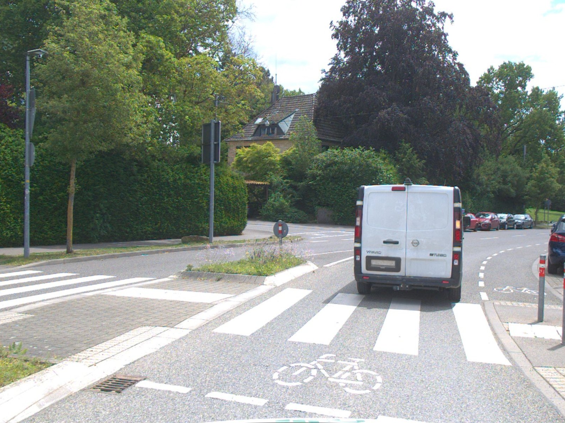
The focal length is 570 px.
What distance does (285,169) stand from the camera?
45.1 meters

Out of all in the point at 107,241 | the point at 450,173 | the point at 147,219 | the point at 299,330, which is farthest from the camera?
the point at 450,173

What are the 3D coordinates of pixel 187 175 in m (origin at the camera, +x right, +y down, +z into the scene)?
(-4.25, -1.55, 25.62)

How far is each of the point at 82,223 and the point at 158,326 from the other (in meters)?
15.1

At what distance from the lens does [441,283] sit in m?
9.10

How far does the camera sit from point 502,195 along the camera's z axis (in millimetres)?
62041

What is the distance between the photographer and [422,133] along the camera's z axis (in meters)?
48.1

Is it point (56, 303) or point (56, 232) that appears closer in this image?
point (56, 303)

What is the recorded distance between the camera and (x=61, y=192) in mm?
20397

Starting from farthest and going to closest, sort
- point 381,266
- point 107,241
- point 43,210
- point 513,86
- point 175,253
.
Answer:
point 513,86 > point 107,241 > point 43,210 > point 175,253 > point 381,266

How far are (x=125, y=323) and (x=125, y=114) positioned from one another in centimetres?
1020

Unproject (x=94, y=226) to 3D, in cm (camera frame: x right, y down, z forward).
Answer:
(-697, 52, 2128)

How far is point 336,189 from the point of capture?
140 ft

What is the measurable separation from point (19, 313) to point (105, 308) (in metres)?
1.18

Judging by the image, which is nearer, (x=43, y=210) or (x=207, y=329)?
(x=207, y=329)

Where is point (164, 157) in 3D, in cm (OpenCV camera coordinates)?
(-438, -193, 2121)

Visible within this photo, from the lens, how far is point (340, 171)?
42629mm

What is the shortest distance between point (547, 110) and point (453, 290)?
65264 mm

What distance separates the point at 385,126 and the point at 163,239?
2629 cm

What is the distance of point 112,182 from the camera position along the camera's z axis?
22.1m

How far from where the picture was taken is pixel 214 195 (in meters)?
21.8

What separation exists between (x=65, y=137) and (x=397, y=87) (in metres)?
36.1

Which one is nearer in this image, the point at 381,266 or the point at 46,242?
the point at 381,266
